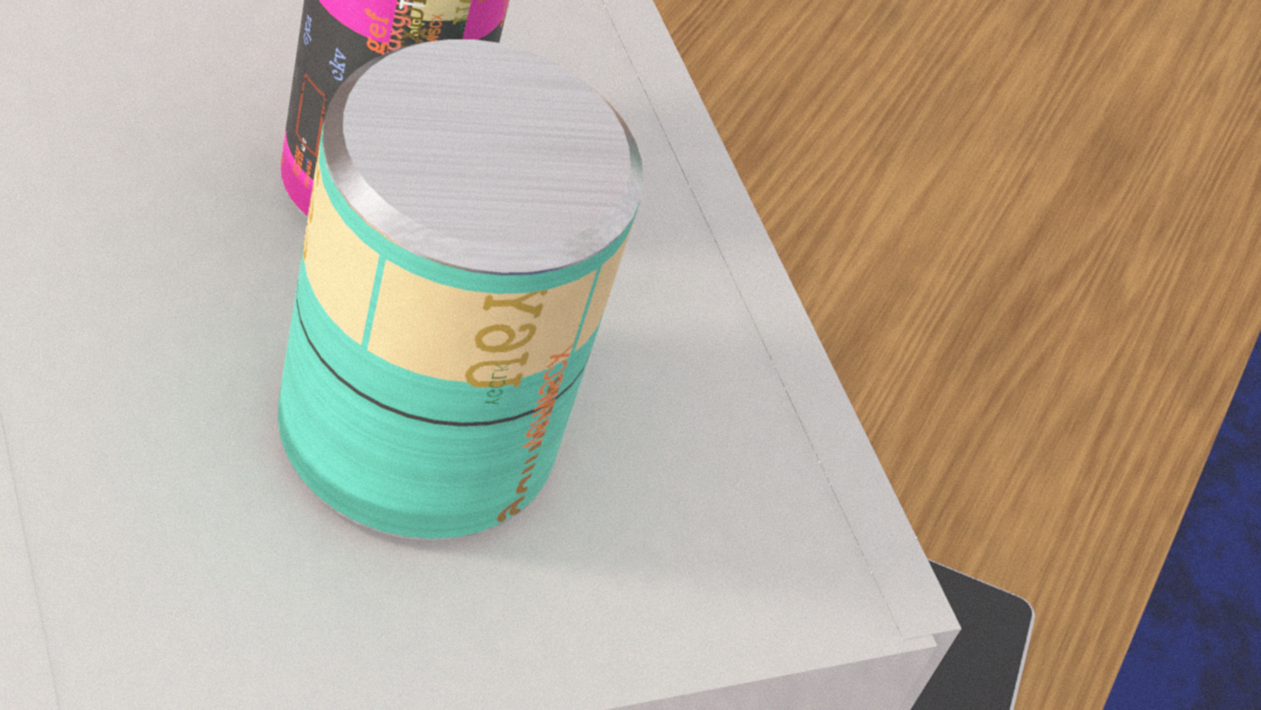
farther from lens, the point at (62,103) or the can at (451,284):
point at (62,103)
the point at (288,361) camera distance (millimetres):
525
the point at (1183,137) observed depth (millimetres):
1279
